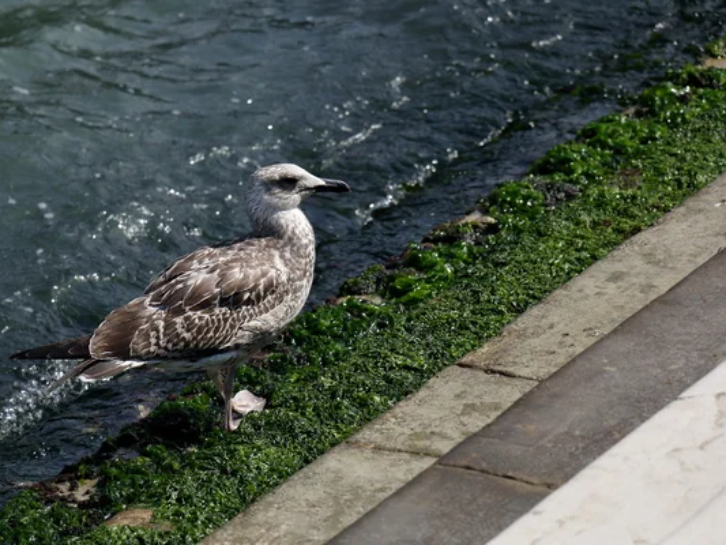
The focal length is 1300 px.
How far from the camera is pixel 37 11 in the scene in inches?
545

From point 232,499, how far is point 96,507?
785 millimetres

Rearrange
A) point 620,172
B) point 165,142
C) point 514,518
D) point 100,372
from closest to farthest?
point 514,518 < point 100,372 < point 620,172 < point 165,142

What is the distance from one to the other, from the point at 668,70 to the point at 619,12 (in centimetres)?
204

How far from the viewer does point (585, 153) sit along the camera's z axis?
9256 mm

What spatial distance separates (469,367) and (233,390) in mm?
1374

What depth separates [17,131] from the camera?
37.3 ft

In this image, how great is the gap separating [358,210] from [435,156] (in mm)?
1099

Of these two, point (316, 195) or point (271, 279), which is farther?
point (316, 195)

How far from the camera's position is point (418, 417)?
600 cm

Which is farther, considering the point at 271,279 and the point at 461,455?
the point at 271,279

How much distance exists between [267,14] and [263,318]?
24.2 feet

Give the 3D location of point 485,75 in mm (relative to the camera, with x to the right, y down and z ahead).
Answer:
(1132, -1818, 12024)

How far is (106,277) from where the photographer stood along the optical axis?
9320mm

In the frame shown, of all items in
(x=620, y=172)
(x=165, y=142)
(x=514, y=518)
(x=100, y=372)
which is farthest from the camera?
(x=165, y=142)

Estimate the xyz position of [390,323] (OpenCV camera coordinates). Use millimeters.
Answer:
(152, 286, 7284)

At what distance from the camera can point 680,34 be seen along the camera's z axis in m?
12.4

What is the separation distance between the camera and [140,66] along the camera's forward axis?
41.1 ft

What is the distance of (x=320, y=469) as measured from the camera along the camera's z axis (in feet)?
18.7

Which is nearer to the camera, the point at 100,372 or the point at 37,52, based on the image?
the point at 100,372

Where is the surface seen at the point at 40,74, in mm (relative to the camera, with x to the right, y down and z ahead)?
(-3092, -1898, 12414)

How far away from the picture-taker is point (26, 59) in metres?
12.6

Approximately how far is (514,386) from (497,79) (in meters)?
6.29
